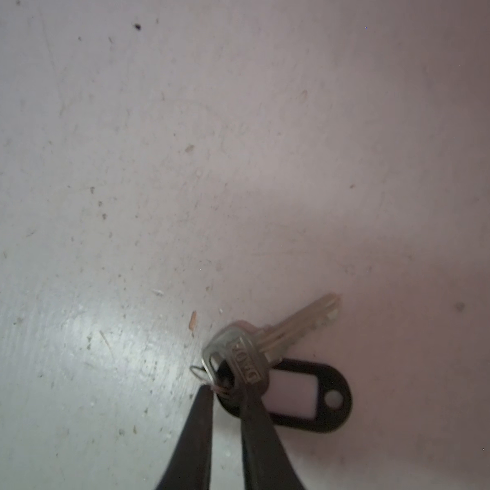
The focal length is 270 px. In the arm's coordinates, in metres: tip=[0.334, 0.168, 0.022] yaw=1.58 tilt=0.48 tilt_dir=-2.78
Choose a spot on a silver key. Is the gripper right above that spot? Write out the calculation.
Silver key: at (250, 348)
Where the gripper would land: (223, 388)
Gap right in the picture ≈ 0.010 m
Gap up in the picture ≈ 0.015 m
Picture right, in the arm's axes = (cos(yaw), sin(yaw)) = (cos(1.58), sin(1.58)) = (-0.009, 1.000)
Picture up, in the arm's axes = (-sin(yaw), cos(yaw)) = (-1.000, -0.009)
Move = gap right * picture right + gap up * picture up = 0.010 * (-0.009, 1.000) + 0.015 * (-1.000, -0.009) = (-0.015, 0.010) m
Target = tip + move = (0.334, 0.168) + (-0.015, 0.010) = (0.319, 0.178) m
Distance to move = sqrt((-0.015)^2 + 0.010^2) = 0.018 m
Lined up (within 0.02 m)? 0.018 < 0.02, so yes
